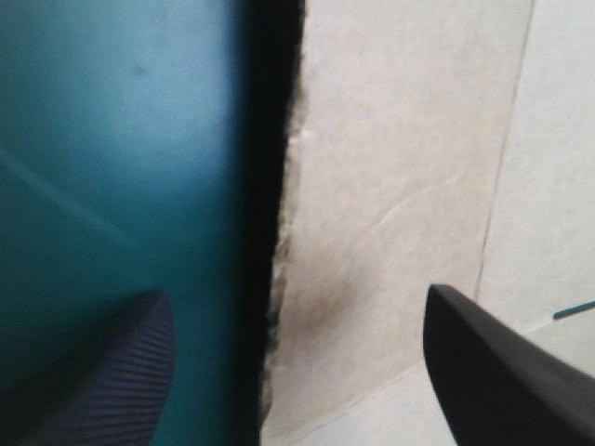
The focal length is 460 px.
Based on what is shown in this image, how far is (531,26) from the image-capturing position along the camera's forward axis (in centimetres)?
15.1

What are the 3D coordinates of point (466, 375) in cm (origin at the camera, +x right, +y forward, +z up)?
(3.5, 9.5, -3.6)

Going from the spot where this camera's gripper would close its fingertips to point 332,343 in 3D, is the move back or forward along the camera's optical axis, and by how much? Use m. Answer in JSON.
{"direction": "forward", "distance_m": 0.032}

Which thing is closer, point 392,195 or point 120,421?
point 120,421

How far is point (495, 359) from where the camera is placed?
0.270 ft

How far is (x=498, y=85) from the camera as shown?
15.2cm

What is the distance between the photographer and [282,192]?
0.122 m

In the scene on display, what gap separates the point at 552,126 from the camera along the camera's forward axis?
17.3cm

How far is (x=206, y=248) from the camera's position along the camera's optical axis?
0.386 feet

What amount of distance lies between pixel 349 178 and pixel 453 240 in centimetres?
5.6

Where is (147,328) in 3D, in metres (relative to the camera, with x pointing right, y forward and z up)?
(-0.032, 0.100, -0.028)

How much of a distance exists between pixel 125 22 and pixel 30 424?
0.241ft

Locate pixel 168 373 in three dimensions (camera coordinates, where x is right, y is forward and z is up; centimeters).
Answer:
(-3.1, 11.5, -4.3)

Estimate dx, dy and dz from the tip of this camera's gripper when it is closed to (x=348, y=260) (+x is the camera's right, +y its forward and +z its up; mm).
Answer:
(15, 24, 13)

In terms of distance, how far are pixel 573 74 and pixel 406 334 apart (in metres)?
0.113

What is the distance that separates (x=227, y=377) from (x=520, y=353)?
0.082 meters

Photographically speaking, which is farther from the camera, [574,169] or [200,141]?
[574,169]

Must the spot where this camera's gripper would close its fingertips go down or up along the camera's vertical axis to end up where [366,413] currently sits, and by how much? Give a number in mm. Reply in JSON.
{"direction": "down", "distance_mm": 47}

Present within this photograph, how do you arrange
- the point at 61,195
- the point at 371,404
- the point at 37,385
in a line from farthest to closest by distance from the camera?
1. the point at 371,404
2. the point at 61,195
3. the point at 37,385

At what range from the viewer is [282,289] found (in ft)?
0.434

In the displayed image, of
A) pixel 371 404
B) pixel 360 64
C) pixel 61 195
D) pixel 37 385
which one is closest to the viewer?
pixel 37 385

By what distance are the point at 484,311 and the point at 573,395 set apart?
32mm

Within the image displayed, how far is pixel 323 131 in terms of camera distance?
125 millimetres

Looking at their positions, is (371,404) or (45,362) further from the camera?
(371,404)

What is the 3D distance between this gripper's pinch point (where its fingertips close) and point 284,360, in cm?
3.0

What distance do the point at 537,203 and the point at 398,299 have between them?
0.238ft

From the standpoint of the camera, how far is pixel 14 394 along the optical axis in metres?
0.073
